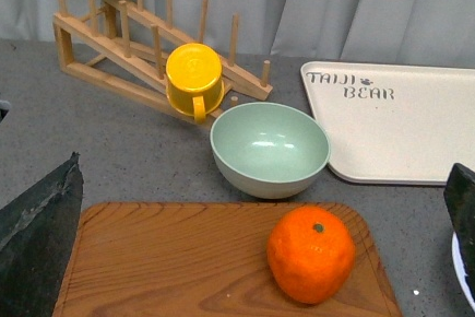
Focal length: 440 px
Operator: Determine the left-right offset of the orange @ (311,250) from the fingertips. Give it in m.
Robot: Roughly 0.064 m right.
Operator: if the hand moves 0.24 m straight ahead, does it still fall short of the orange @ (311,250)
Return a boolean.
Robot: false
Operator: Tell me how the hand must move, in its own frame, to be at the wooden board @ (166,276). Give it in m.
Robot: To get to the wooden board @ (166,276): 0.059 m left, 0.273 m down and 0.183 m forward.
